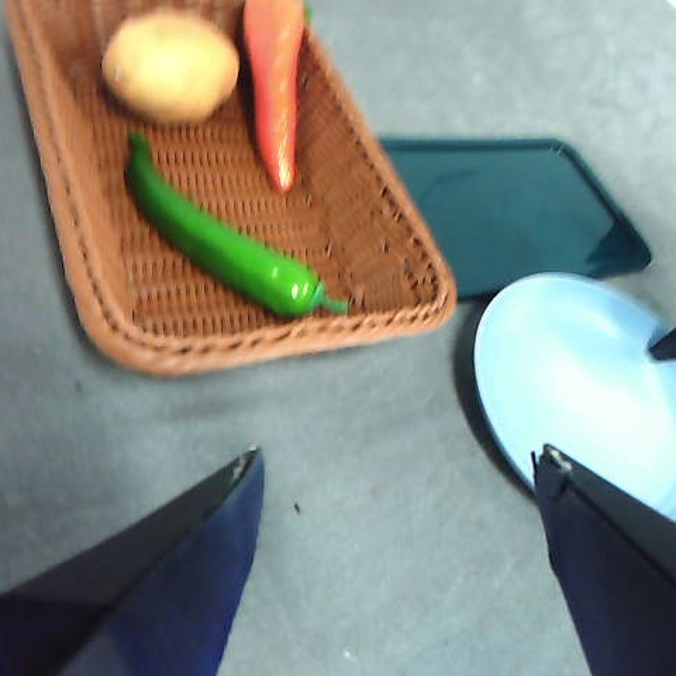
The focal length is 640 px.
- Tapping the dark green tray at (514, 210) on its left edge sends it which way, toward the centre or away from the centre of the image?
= away from the centre
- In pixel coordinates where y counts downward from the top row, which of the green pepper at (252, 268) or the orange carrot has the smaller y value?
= the orange carrot
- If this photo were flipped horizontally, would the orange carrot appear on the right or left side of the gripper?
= right
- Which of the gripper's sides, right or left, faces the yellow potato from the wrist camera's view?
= left
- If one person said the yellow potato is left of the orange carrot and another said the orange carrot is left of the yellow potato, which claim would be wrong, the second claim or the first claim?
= the second claim
